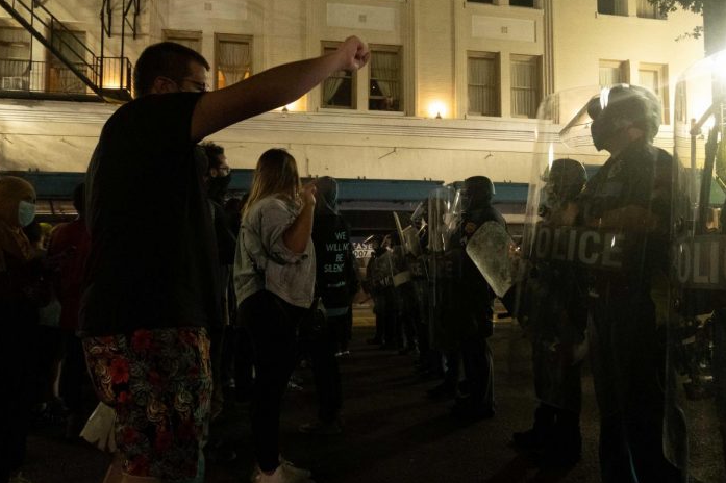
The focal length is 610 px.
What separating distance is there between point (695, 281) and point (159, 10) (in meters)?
16.8

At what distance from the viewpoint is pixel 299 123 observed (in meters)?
16.5

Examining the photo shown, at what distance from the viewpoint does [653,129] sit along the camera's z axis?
262 cm

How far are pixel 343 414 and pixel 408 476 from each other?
5.30 feet

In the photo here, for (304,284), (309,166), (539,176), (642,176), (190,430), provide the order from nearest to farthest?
(190,430)
(642,176)
(539,176)
(304,284)
(309,166)

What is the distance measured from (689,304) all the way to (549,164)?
1.42m

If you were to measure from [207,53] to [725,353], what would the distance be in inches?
644

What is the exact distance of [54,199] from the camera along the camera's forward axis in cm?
1431

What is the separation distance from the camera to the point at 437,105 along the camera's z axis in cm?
1697

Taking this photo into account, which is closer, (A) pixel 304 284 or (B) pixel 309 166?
(A) pixel 304 284

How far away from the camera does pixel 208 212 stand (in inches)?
80.3

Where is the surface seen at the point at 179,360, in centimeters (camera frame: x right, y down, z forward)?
(-53, 35, 181)

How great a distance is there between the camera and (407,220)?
1546 cm

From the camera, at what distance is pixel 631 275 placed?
7.92ft

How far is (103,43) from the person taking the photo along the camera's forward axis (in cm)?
1550

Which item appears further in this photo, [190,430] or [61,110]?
[61,110]

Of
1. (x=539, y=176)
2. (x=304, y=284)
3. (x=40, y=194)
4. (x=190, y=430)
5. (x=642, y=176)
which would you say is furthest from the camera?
(x=40, y=194)

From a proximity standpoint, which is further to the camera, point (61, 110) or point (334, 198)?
point (61, 110)

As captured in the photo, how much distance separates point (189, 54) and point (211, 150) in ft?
6.19

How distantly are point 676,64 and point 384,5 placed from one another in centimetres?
878

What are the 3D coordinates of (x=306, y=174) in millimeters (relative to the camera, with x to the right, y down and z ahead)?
(-1506, -1819, 16663)

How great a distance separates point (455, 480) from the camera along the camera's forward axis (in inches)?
143

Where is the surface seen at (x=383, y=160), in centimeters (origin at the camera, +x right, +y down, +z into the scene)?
(58, -222, 1679)
